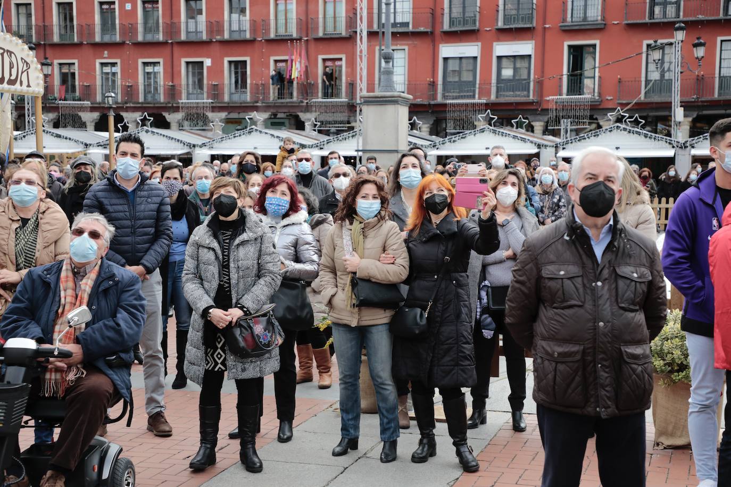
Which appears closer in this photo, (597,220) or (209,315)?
(597,220)

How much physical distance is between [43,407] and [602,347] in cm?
300

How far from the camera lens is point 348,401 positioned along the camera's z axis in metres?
5.50

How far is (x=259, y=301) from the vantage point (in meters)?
5.28

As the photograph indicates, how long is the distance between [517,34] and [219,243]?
3509 centimetres

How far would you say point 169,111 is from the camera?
141 feet

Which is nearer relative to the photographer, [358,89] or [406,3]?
[358,89]

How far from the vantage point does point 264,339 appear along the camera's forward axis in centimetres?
521

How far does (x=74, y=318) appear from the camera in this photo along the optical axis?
432 cm

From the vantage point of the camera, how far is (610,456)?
12.1 feet

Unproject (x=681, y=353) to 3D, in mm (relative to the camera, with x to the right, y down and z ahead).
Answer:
(2091, 730, 5383)

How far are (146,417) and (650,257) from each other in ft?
14.1

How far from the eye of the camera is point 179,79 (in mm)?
42750

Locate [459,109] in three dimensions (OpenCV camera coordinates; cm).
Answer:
(452, -640, 3897)

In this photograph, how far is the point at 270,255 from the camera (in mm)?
5414

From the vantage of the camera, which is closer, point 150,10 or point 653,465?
point 653,465

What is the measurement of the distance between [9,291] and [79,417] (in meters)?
1.63

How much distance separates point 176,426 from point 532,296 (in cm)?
354

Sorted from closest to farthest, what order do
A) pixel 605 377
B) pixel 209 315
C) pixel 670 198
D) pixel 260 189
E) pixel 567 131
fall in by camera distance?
pixel 605 377
pixel 209 315
pixel 260 189
pixel 670 198
pixel 567 131

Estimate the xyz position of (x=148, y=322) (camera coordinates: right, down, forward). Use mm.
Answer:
(-1664, 609, 6234)

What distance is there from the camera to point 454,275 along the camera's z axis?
5273 mm

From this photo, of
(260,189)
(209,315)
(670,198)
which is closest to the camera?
(209,315)

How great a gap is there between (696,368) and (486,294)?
1.80 metres
